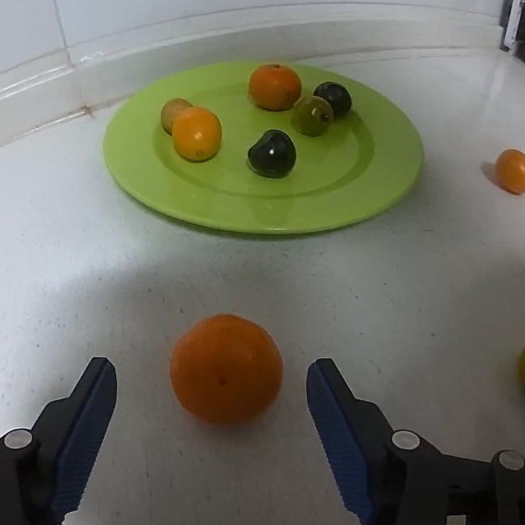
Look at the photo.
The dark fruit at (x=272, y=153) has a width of 1.2 inches.
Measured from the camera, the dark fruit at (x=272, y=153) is 8.4 inches away.
